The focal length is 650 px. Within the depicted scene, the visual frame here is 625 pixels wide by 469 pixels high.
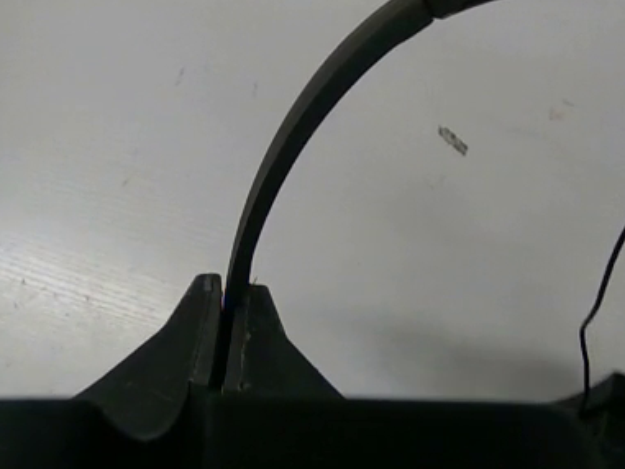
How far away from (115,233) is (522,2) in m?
0.421

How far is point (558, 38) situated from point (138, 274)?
0.428m

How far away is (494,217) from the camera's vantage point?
550mm

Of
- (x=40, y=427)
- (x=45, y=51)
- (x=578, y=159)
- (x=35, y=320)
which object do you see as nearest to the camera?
(x=40, y=427)

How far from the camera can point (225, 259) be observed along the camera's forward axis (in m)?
0.507

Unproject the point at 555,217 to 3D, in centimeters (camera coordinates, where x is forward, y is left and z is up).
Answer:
(55.9, -20.3, 1.5)

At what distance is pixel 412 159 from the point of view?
1.807 feet

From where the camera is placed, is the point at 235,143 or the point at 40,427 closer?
the point at 40,427

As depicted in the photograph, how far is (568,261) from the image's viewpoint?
55.2 centimetres

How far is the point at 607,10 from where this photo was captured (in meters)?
0.614

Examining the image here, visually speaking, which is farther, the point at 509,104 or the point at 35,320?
the point at 509,104

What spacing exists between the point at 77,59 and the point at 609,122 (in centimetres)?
46.5

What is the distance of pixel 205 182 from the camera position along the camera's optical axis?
1.699 feet

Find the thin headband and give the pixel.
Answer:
(299,143)

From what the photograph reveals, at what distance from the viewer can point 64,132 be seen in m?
0.508

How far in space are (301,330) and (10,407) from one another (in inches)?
18.70

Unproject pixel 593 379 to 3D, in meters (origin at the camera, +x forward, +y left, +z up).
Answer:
(0.532, -0.222, -0.115)

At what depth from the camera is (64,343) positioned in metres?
0.473
